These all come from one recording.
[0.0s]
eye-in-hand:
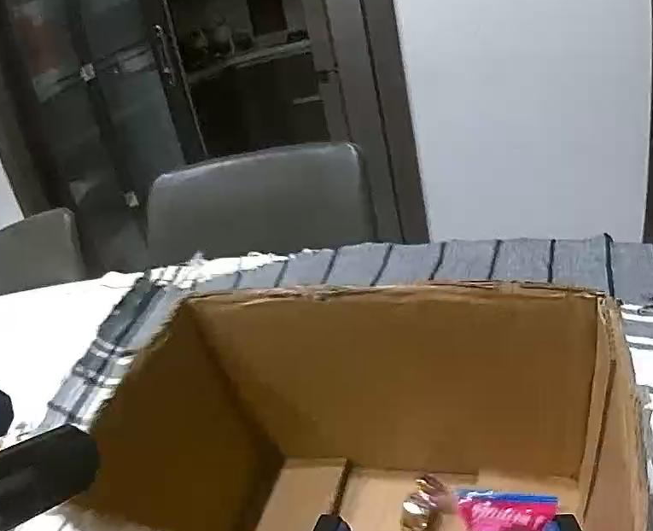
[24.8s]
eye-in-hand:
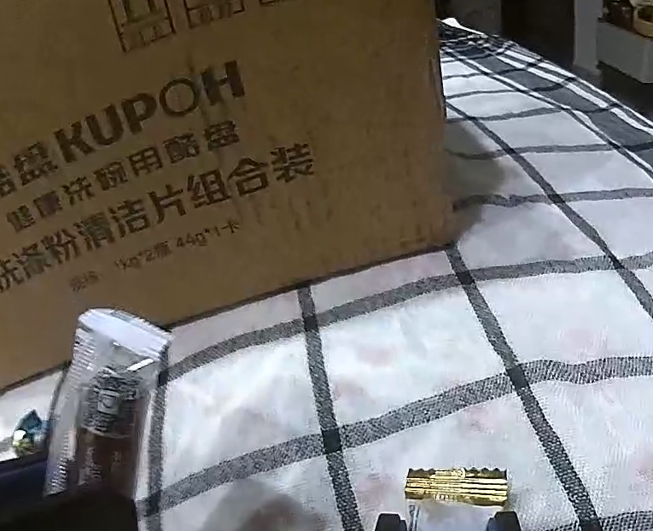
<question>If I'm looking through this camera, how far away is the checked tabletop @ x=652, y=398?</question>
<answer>0.13 metres</answer>
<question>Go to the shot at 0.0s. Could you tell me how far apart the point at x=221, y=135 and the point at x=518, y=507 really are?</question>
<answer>3.43 metres</answer>
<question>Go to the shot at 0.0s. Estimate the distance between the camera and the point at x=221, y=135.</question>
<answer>3.42 metres</answer>
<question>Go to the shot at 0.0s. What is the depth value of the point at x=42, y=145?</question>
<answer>1.87 metres</answer>
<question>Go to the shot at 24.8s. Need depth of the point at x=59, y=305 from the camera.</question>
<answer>0.20 metres</answer>
